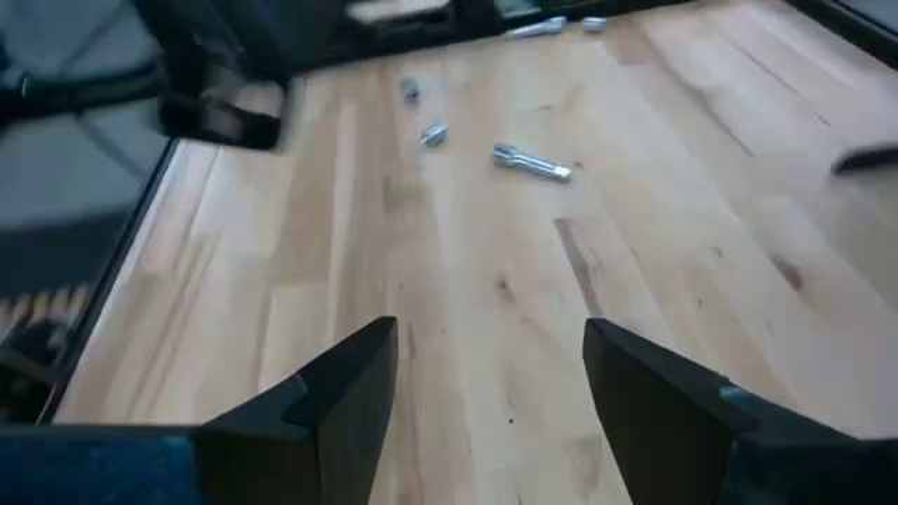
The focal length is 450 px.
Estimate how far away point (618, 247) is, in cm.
32.8
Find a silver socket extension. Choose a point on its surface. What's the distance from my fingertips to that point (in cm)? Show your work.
Where the fingertips would meet: at (495, 332), depth: about 10.9 cm
Silver socket extension: at (510, 159), depth: about 39.4 cm
Forward = object depth - fingertip depth = 39.4 - 10.9 = 28.5 cm
Right of the fingertips: about 4.0 cm
Down from the fingertips: about -10.2 cm
Straight-line distance = sqrt(forward^2 + right^2 + down^2) = sqrt(28.5^2 + 4.0^2 + (-10.2)^2) = 30.5 cm
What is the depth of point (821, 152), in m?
0.36
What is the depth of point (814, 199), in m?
0.33
